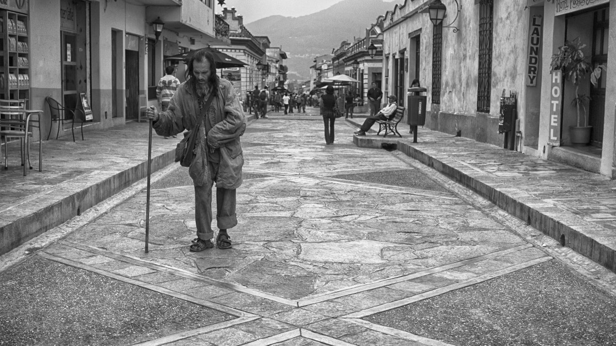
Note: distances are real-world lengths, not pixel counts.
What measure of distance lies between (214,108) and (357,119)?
85.1 feet

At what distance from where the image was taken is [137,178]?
1001 centimetres

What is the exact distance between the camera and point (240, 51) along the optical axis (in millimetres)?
52625

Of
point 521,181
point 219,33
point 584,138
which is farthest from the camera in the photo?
point 219,33

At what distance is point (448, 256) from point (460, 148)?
863 cm

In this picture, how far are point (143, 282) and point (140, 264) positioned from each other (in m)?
0.50

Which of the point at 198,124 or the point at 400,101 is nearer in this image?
the point at 198,124

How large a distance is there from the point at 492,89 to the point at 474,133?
1.61 meters

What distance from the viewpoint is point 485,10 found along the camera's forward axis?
15922mm

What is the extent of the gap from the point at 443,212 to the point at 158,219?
2964mm

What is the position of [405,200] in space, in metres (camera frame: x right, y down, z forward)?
(1.13, 0.32, 8.45)

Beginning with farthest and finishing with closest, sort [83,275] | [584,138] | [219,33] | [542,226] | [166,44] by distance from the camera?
[219,33]
[166,44]
[584,138]
[542,226]
[83,275]

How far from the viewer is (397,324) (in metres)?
4.05

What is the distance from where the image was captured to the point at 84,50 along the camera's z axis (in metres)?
17.2

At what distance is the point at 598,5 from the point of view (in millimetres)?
9945

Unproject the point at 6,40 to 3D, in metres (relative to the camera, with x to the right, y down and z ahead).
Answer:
(-5.02, -2.20, 12.07)

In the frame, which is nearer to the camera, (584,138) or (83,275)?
(83,275)

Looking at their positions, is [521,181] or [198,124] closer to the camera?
[198,124]

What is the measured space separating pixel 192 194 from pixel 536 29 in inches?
287

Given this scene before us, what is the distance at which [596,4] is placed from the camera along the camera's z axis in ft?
32.6

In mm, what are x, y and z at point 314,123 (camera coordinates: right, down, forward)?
(249, -1940, 28578)

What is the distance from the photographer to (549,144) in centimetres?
1155

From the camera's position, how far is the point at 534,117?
1290cm
